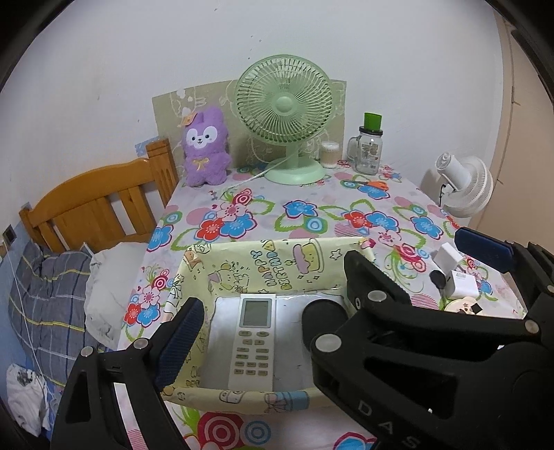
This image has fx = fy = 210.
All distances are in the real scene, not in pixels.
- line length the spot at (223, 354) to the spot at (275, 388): 0.069 m
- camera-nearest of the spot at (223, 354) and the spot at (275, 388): the spot at (275, 388)
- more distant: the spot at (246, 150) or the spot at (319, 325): the spot at (246, 150)
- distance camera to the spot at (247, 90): 0.354 m
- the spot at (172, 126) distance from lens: 0.512 m
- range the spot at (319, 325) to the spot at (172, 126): 0.638 m
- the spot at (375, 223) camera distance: 0.396 m
